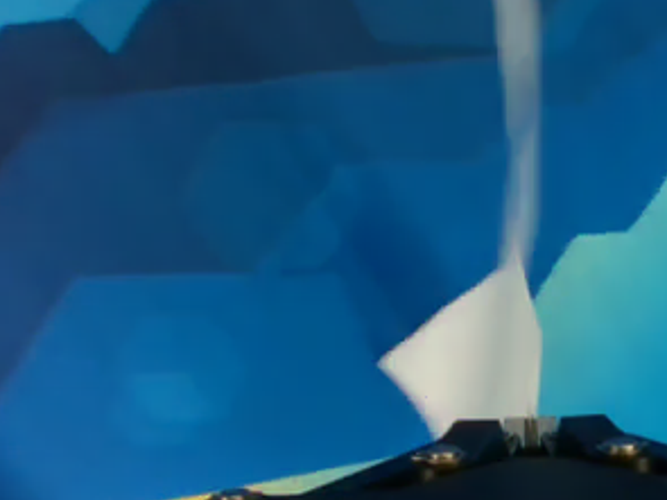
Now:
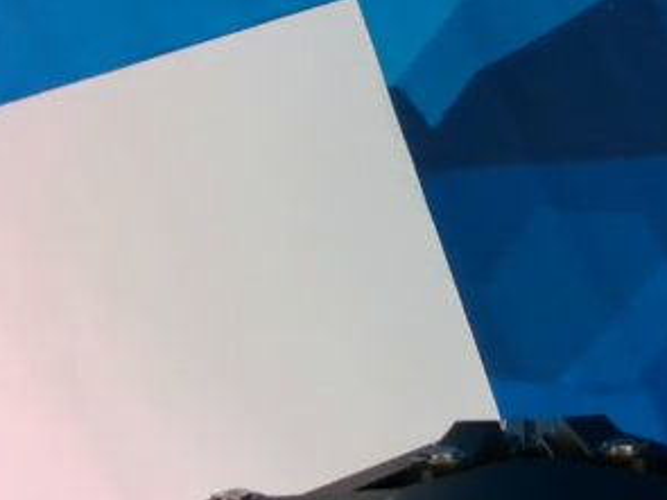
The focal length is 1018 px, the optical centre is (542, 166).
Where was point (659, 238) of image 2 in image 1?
[330, 144]
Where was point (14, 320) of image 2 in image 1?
out of view
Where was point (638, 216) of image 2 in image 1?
[310, 125]
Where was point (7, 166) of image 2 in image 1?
out of view
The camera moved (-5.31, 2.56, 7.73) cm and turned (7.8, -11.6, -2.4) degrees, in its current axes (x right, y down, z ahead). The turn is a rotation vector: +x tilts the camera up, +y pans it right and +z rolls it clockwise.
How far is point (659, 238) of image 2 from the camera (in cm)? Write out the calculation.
Same point in image 1: (330, 144)
Lens distortion: small
With the camera's turn undone = (330, 144) rotated by (-7.8, 11.6, 2.4) degrees = (537, 278)
Parallax in x = 537 - 659 = -122 px
Pixels from centre = 537 - 542 = -5 px
Depth = (focal length * move right - pixels from centre * move ahead) / parallax = (1018 * (-5.31) - (-5) * 7.73) / (-122) = (-5405.58 - (-38.65)) / (-122) = -5366.93 / (-122) = 44.0 cm
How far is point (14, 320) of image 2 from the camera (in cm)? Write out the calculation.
Same point in image 1: out of view, so can't triangulate
Depth ≈ 41.8 cm
